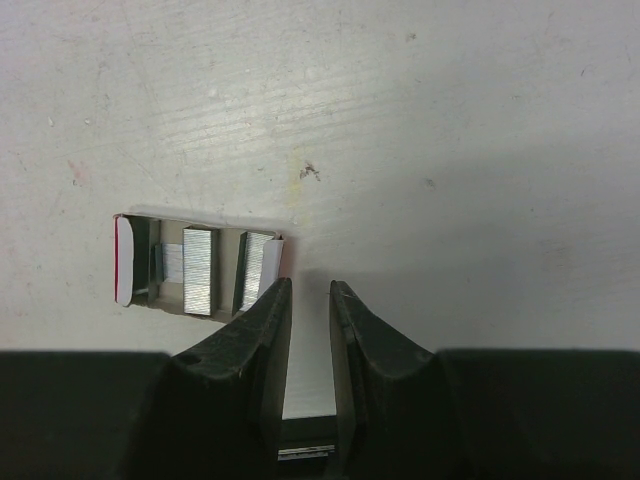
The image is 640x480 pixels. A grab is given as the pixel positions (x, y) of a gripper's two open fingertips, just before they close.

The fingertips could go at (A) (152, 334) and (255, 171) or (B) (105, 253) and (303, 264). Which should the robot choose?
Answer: B

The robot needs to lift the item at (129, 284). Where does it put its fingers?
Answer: [[102, 245], [284, 292]]

